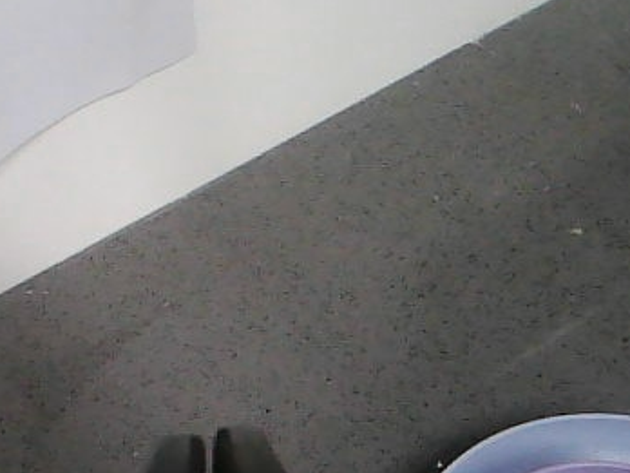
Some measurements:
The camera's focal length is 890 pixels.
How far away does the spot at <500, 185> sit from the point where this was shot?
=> roughly 63.8 centimetres
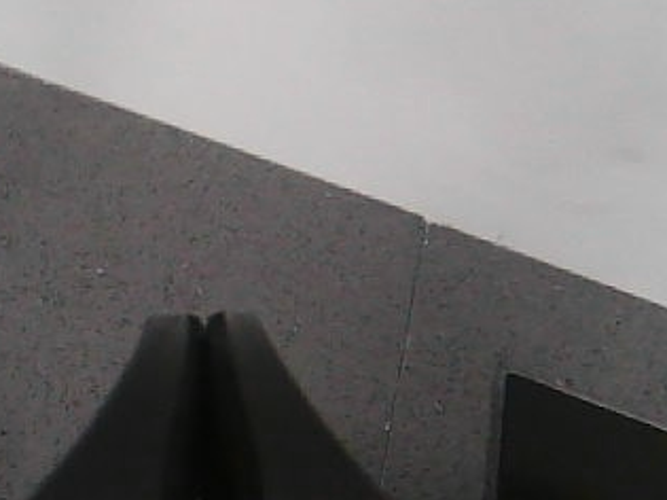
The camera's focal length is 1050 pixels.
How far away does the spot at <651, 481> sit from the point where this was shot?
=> roughly 60.5 centimetres
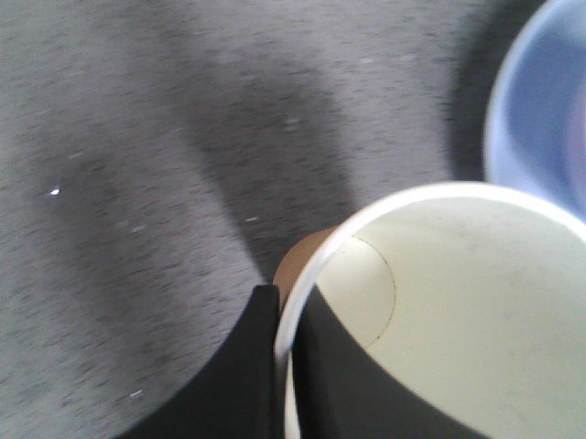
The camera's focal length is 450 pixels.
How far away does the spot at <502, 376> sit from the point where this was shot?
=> roughly 12.5 centimetres
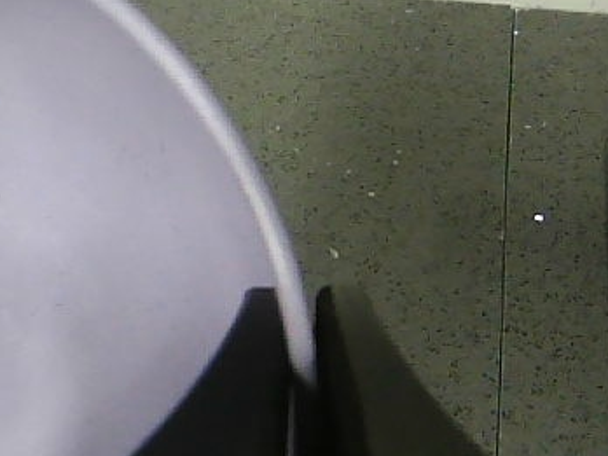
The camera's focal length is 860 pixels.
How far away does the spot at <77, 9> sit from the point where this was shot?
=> roughly 12.7 centimetres
